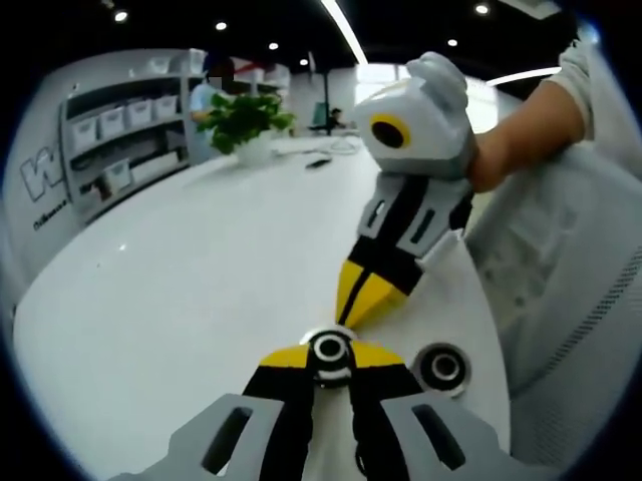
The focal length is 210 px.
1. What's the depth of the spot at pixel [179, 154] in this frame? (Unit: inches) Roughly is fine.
about 80 inches
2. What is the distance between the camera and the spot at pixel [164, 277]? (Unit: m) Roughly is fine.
about 0.21 meters
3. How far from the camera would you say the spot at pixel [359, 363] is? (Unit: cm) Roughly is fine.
about 8 centimeters
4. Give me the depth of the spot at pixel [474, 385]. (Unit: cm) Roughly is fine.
about 10 centimeters
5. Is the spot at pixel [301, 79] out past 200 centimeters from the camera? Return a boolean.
true
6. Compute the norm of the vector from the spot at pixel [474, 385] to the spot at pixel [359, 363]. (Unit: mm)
about 100 millimeters
